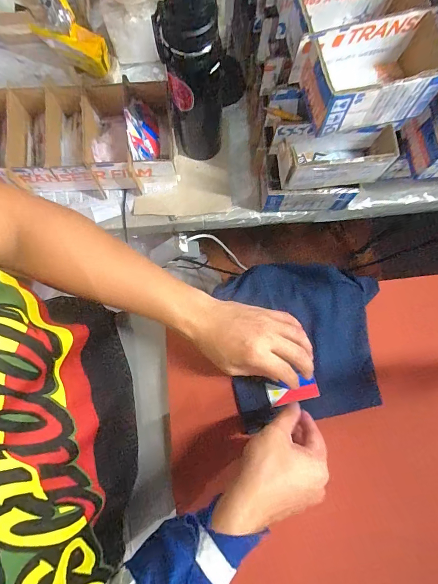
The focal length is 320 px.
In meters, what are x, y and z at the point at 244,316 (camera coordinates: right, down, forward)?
(0.029, 0.028, 0.365)

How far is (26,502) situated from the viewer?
19.4 centimetres

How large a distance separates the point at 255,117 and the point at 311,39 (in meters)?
0.230

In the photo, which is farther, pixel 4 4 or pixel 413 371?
pixel 4 4

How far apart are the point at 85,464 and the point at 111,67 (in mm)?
721

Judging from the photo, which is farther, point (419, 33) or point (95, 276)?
point (419, 33)

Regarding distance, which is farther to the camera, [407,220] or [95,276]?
[407,220]

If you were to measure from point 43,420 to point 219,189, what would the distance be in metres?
0.487

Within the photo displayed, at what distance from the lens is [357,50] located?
16.60 inches

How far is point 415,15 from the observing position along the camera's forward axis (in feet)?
1.293

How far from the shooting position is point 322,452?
13.13 inches

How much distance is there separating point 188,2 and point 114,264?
311 millimetres

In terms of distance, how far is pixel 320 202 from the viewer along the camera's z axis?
1.837ft

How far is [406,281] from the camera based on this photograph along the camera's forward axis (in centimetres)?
43.8

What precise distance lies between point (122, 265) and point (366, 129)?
0.405 metres

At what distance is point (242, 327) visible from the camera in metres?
0.352

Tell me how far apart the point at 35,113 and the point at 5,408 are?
60.6 centimetres

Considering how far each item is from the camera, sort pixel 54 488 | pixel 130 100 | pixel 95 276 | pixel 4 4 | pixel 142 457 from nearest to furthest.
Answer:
pixel 54 488 → pixel 95 276 → pixel 142 457 → pixel 130 100 → pixel 4 4

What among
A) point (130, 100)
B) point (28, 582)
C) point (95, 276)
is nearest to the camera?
point (28, 582)

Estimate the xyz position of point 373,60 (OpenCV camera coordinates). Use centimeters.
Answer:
(21.6, -32.2, 44.6)

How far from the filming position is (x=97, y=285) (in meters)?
0.334

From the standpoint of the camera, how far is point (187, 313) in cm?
35.2

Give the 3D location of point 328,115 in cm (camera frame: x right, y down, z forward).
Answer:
(13.7, -22.0, 40.0)
